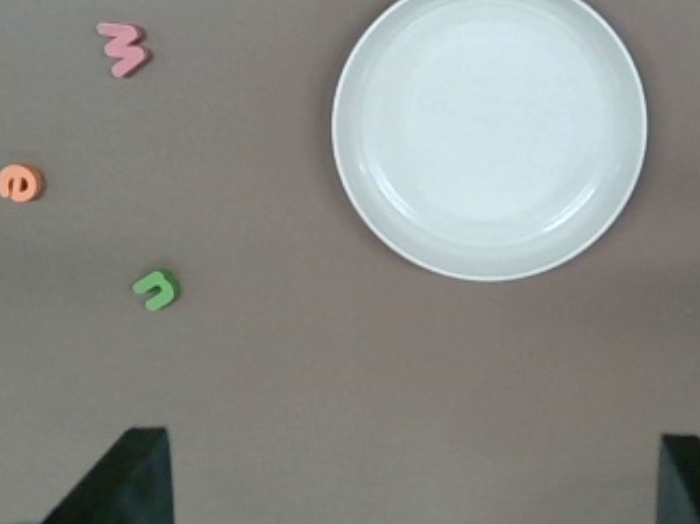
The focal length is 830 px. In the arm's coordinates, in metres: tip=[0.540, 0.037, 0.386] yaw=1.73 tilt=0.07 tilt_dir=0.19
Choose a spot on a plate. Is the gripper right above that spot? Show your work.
Plate: pixel (487, 103)
Where the gripper would land: (451, 130)
Gap right in the picture: about 0.023 m
Gap up in the picture: about 0.018 m
Picture right, in the arm's axes = (cos(yaw), sin(yaw)) = (cos(1.73), sin(1.73)) = (-0.159, 0.987)
Picture up, in the arm's axes = (-sin(yaw), cos(yaw)) = (-0.987, -0.159)
Move = gap right * picture right + gap up * picture up = 0.023 * (-0.159, 0.987) + 0.018 * (-0.987, -0.159) = (-0.021, 0.020) m
Goal = tip + move = (0.540, 0.037) + (-0.021, 0.020) = (0.519, 0.057) m
Distance to move = sqrt((-0.021)^2 + 0.020^2) = 0.029 m
Lined up (within 0.02 m)? 0.029 >= 0.02, so no
